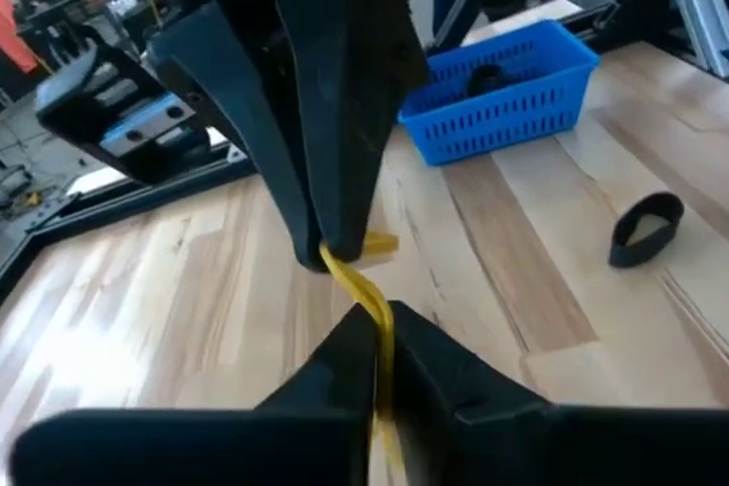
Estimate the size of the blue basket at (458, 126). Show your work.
Physical size: about 14.4 cm
Opposite edges: (404, 123), (596, 62)
Size in pixels = sqrt((596 - 404)^2 + (123 - 62)^2) = 201 px
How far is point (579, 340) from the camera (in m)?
0.230
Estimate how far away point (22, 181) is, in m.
3.619
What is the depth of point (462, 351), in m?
0.077
